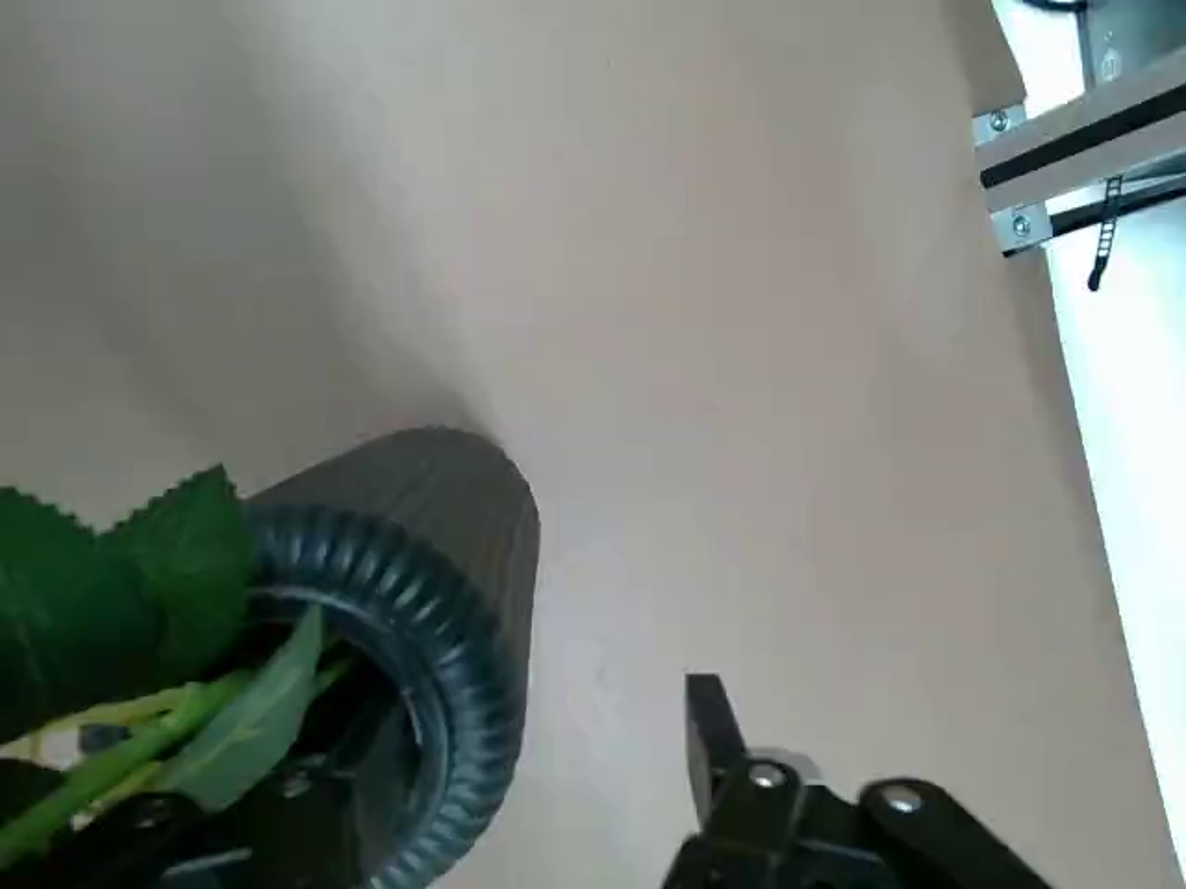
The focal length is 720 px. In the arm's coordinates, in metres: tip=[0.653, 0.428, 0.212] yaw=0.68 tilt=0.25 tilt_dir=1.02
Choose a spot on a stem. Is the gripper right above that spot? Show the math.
Stem: at (108, 767)
Going straight down, the gripper lands at: (533, 652)
Error right in the picture ≈ -0.072 m
Error up in the picture ≈ 0.011 m, ignoring height (the point only appears below the landing spot because of the viewpoint)
Picture right, in the arm's axes = (cos(yaw), sin(yaw)) = (cos(0.68), sin(0.68)) = (0.778, 0.629)
Picture up, in the arm's axes = (-sin(yaw), cos(yaw)) = (-0.629, 0.778)
Move = error right × picture right + error up × picture up = -0.072 × (0.778, 0.629) + 0.011 × (-0.629, 0.778) = (-0.063, -0.037) m
Target = tip + move = (0.653, 0.428) + (-0.063, -0.037) = (0.590, 0.391) m
Length of the move = √((-0.063)² + (-0.037)²) = 0.073 m
Lined up (within 0.02 m)? 0.073 ≥ 0.02, so no
